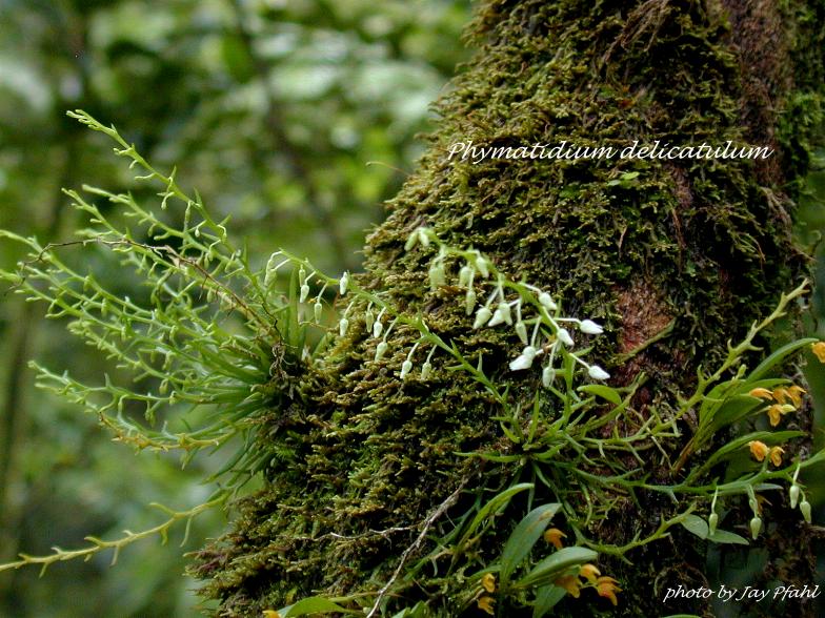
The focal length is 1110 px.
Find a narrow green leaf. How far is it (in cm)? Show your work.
Pixel: (556, 565)
Endpoints: (512, 586), (591, 550)
Apparent size = sqrt((591 - 512)**2 + (586 - 550)**2) = 87 px
True size ~ 1.6 cm
Depth = focal length * true size / apparent size = 1110 * 1.6 / 87 = 20.4 cm
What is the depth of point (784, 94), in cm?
27.6
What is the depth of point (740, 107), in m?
0.264
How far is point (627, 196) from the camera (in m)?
0.245
